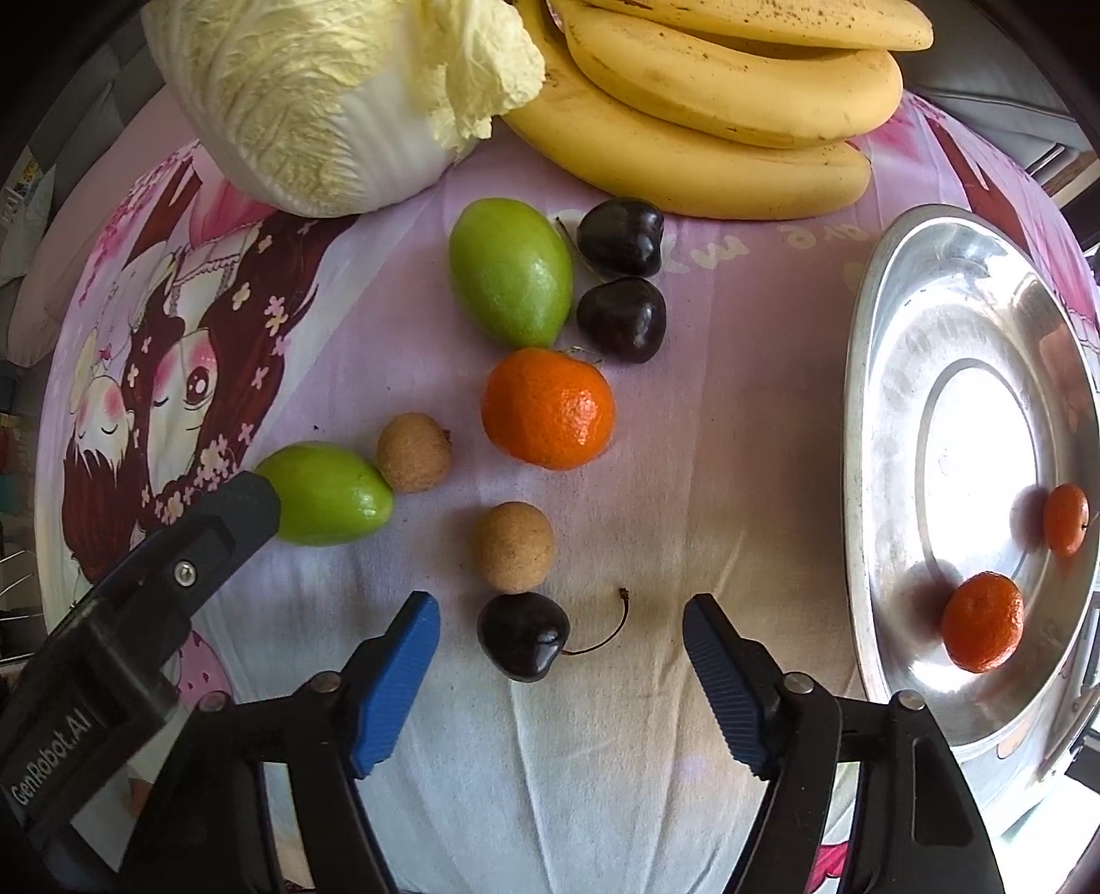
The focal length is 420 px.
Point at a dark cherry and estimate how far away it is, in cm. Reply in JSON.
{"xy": [522, 635], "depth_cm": 11.6}
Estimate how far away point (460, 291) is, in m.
0.12
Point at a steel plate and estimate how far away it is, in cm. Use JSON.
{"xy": [894, 358], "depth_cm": 12.0}
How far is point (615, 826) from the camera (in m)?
0.12
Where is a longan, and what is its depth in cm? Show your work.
Pixel: (516, 546)
Opposite edges: (506, 502), (519, 592)
Apparent size = sqrt((519 - 506)^2 + (592 - 502)^2) = 91 px
Real size ≈ 2.7 cm
Distance from the camera = focal length * real size / apparent size = 420 * 2.7 / 91 = 12.5 cm
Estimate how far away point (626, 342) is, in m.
0.12
